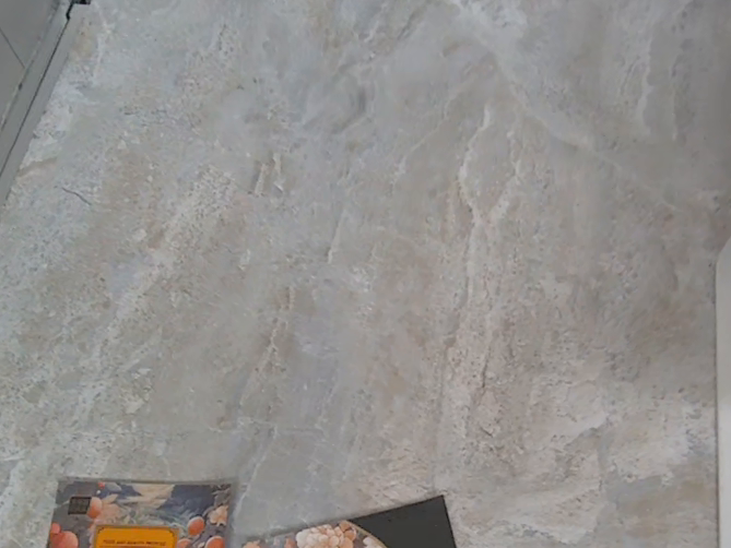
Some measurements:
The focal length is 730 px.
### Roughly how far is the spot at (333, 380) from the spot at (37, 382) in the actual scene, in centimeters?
About 13.9 cm.

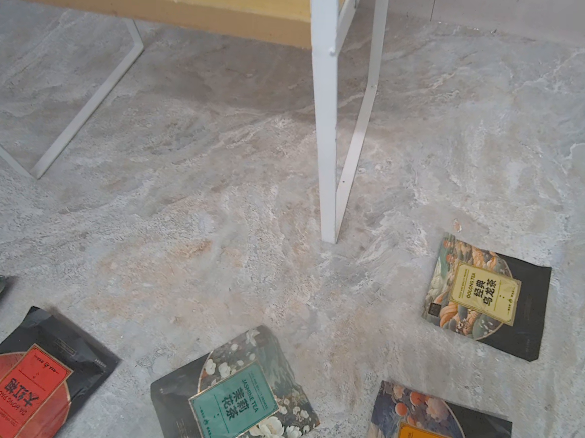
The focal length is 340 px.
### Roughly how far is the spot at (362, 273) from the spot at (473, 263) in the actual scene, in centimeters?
About 9.3 cm.

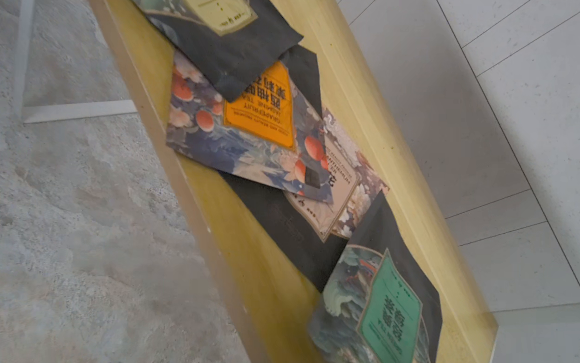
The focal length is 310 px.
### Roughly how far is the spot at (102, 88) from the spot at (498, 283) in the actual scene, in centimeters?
About 49.1 cm.

